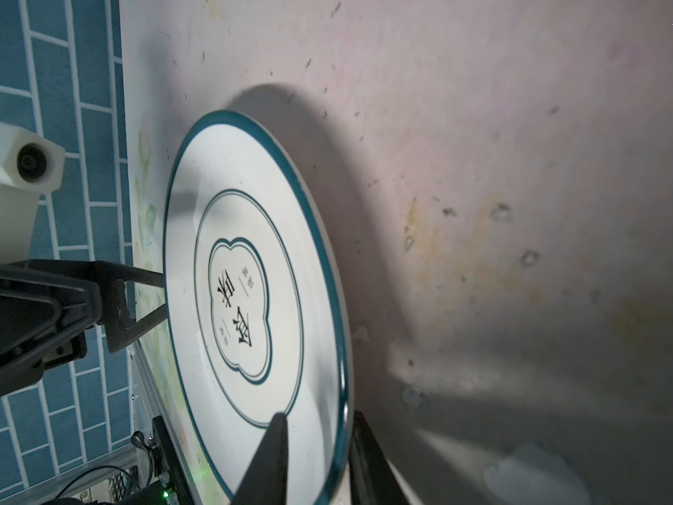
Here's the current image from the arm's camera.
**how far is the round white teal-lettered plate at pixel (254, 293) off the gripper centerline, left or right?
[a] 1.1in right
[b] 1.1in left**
[b]

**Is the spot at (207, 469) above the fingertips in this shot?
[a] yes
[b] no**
[b]

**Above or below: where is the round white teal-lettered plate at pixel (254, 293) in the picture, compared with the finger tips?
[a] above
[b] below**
[a]

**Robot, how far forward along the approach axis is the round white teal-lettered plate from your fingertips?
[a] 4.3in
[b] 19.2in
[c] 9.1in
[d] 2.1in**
[d]

